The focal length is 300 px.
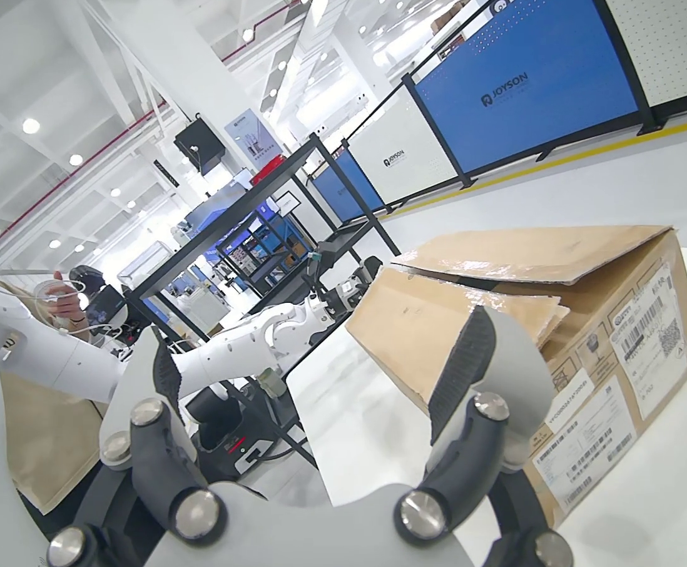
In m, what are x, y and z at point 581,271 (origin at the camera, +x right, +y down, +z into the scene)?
(0.181, -0.007, 0.235)

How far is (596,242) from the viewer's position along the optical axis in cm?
27.4

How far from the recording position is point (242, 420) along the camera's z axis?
50.11 inches

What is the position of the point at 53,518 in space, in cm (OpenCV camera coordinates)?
(-68.5, 55.5, 60.5)

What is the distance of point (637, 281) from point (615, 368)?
0.073 meters

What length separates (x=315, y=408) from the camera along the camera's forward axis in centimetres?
65.3

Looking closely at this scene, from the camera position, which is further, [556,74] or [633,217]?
[556,74]

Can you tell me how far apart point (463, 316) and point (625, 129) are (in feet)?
8.409

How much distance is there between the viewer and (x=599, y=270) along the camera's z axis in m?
0.266

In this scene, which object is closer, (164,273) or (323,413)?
(323,413)

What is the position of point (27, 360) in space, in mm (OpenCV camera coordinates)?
(-477, 117, 407)

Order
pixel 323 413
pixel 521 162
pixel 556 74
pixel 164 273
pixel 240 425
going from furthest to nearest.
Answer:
pixel 521 162, pixel 556 74, pixel 240 425, pixel 164 273, pixel 323 413

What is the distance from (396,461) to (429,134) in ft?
9.999

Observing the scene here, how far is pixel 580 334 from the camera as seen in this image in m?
0.232

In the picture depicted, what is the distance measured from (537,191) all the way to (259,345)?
2.179 meters

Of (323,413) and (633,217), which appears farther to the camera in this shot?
(633,217)

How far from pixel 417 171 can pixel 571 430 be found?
338.6cm

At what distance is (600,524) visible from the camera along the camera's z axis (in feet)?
0.818

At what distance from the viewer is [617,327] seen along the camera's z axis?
0.242 m

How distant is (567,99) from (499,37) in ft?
1.966

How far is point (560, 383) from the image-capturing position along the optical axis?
9.24 inches

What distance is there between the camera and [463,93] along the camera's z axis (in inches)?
96.39

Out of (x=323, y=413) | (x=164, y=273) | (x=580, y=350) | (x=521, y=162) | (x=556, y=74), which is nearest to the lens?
(x=580, y=350)
